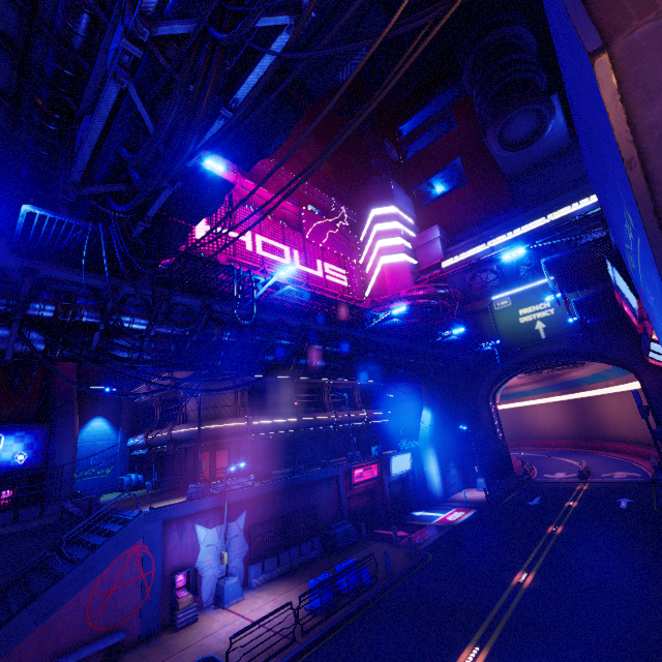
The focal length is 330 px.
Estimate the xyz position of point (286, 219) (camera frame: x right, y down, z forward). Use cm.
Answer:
(-495, -1224, 3644)

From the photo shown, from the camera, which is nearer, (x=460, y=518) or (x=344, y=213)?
(x=460, y=518)

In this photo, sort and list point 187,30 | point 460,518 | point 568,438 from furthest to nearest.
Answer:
point 568,438, point 460,518, point 187,30

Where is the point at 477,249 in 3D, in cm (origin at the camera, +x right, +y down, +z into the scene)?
(1669, -926, 3775)

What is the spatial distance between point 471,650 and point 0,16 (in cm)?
2292

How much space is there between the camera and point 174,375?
1033 inches

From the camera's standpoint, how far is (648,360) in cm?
2584

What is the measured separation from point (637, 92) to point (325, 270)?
33703mm

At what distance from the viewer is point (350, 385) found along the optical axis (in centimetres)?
3722

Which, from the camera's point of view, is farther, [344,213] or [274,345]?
[344,213]

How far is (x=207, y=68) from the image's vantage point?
5336 mm

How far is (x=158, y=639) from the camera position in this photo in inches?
521

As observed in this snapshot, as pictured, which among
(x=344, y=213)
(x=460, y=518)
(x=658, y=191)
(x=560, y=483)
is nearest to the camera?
(x=658, y=191)

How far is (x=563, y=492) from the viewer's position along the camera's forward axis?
1108 inches

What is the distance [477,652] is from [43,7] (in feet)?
73.6

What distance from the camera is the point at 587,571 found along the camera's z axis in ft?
48.1

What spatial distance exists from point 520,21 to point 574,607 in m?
52.4

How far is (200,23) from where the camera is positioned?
16.6 ft

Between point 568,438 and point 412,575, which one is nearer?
point 412,575

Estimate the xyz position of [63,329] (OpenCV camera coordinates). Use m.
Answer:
(-8.47, -0.05, 10.48)

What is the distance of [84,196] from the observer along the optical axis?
9.88 metres

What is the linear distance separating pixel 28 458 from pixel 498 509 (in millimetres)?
33482

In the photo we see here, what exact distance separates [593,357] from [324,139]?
178 ft
